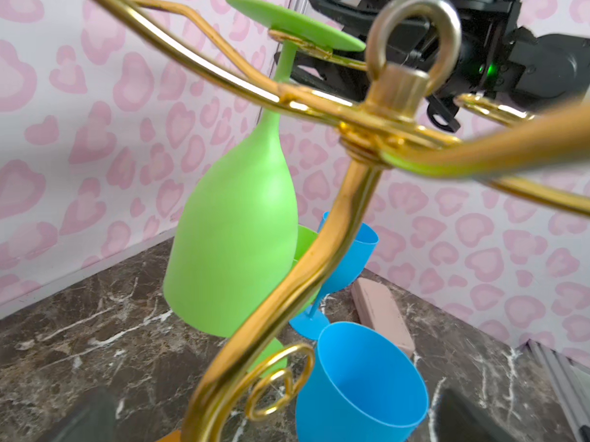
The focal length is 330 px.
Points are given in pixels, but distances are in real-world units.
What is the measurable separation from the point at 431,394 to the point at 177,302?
1.392 feet

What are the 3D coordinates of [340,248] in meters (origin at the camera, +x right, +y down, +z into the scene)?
(0.012, 0.007, 0.091)

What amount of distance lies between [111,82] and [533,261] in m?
0.826

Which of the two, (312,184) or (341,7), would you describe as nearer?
(341,7)

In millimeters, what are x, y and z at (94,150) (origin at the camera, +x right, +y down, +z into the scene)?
(-267, -88, 416)

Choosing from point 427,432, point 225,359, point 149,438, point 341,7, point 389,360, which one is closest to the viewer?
point 225,359

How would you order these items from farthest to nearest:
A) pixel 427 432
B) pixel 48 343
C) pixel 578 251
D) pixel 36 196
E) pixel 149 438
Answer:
pixel 578 251 → pixel 427 432 → pixel 36 196 → pixel 48 343 → pixel 149 438

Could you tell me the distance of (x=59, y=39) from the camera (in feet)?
1.069

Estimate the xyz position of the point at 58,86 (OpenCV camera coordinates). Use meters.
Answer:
(-0.261, -0.139, 0.342)

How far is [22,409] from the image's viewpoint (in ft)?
0.917

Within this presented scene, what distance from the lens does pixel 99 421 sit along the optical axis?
8.0 centimetres

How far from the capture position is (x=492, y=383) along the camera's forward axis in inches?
22.18

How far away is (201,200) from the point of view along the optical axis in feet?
0.668

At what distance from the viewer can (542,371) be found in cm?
64.8

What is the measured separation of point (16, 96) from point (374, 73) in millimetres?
383

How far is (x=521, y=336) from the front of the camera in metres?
0.758

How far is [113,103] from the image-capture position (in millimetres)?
414

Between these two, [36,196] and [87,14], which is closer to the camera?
[87,14]

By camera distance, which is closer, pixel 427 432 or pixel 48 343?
pixel 48 343

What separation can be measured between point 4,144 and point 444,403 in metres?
0.423

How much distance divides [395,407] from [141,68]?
0.473 meters

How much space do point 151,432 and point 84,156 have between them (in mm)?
315

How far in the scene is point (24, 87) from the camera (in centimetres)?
31.2
